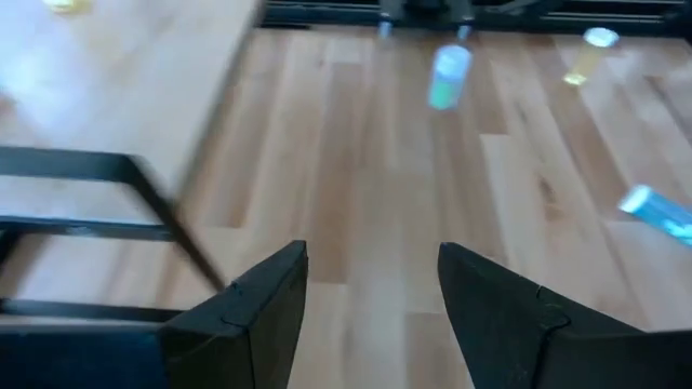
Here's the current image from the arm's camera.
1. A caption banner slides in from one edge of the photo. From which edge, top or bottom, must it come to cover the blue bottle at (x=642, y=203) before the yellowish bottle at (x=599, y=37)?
bottom
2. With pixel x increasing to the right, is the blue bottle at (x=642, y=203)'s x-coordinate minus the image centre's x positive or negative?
positive
